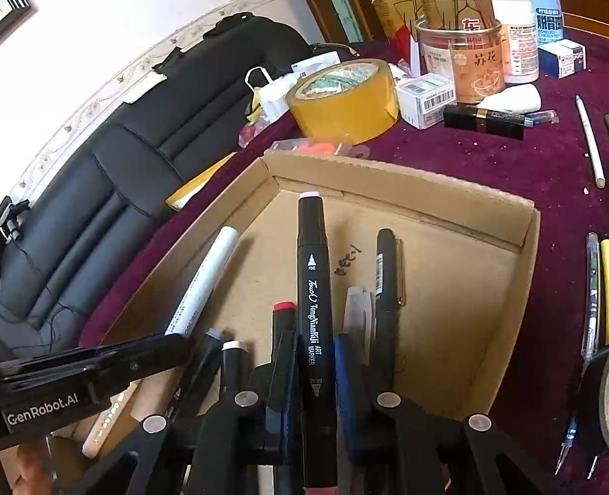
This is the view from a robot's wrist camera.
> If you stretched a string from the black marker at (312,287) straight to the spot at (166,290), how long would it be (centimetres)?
13.1 centimetres
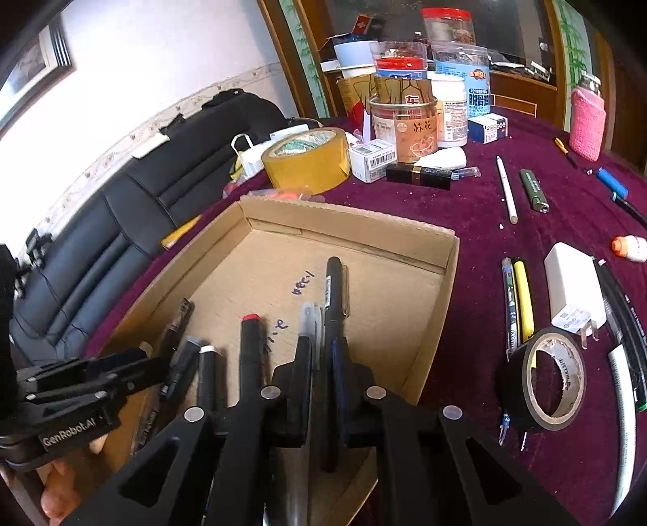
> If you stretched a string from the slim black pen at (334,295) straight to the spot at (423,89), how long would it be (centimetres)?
24.5 centimetres
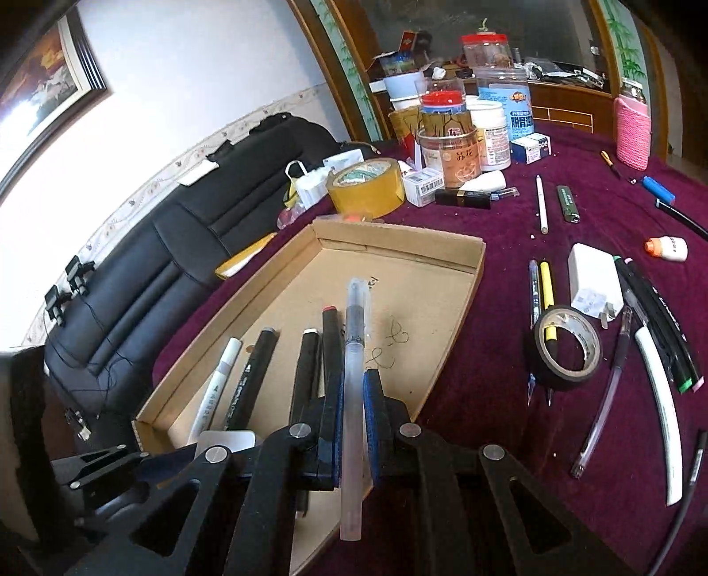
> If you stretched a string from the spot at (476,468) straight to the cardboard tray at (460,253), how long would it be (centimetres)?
19.4 centimetres
